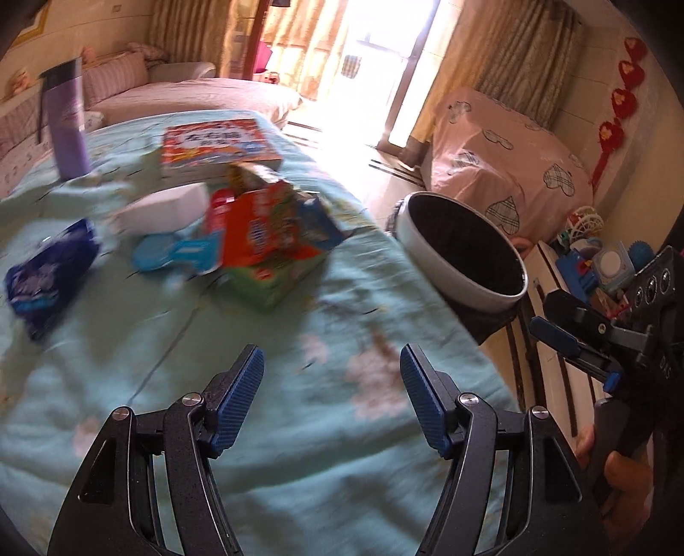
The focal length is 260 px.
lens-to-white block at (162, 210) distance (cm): 17.7
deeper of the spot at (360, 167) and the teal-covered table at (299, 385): spot at (360, 167)
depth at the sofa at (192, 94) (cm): 103.8
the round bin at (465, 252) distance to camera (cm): 39.6
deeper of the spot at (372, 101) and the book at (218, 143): spot at (372, 101)
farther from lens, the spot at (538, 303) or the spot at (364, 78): spot at (364, 78)
